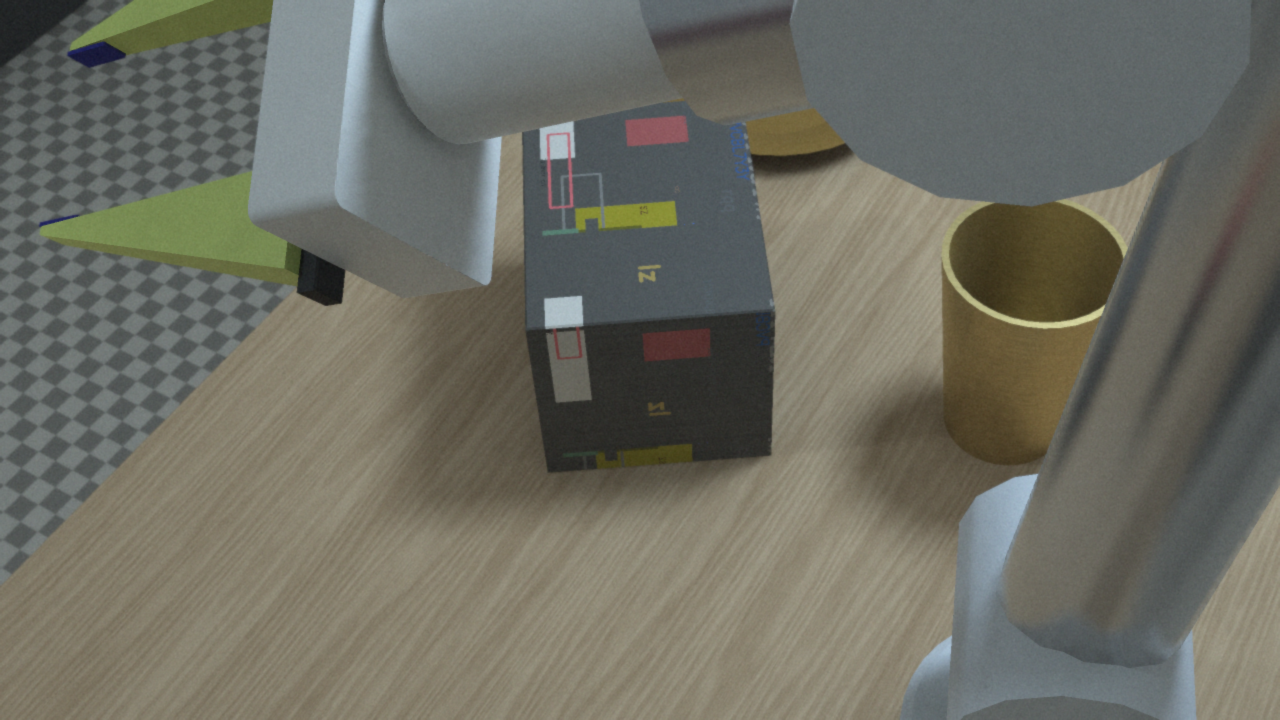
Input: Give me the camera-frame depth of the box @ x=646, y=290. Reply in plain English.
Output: In camera coordinates, the box @ x=646, y=290 has a depth of 643 millimetres.
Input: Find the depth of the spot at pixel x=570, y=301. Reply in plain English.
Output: The spot at pixel x=570, y=301 appears at a camera distance of 641 millimetres.
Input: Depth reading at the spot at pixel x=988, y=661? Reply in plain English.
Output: The photo places the spot at pixel x=988, y=661 at a depth of 496 millimetres.
